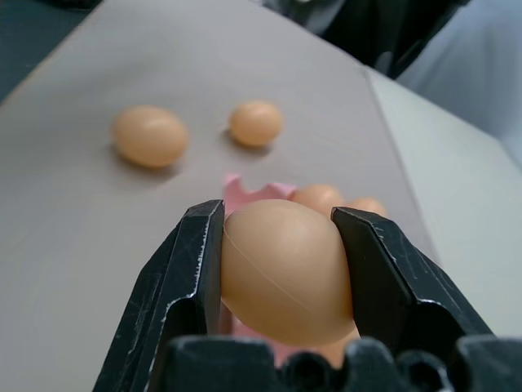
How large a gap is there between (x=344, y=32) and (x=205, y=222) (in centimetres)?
87.5

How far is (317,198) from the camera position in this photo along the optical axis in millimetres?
226

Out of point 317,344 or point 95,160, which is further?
point 95,160

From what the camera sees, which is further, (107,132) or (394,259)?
(107,132)

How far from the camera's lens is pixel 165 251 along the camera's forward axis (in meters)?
0.07

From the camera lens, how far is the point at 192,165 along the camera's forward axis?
9.63 inches

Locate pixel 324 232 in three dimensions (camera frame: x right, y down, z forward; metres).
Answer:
(0.018, 0.010, 0.087)

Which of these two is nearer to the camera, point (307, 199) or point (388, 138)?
point (307, 199)

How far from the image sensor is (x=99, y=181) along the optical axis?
0.20 meters

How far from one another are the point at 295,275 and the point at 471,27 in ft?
3.50

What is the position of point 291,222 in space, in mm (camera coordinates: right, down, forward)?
(9, 7, 87)

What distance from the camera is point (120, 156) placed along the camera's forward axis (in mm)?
219

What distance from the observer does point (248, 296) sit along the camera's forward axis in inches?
3.18

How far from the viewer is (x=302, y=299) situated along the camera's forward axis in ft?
0.25

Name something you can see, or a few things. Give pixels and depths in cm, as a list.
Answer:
- egg [285, 268]: 7.8 cm

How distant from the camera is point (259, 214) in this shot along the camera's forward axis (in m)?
0.09

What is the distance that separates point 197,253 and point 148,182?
16.3 centimetres

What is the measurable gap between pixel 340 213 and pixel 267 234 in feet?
0.08
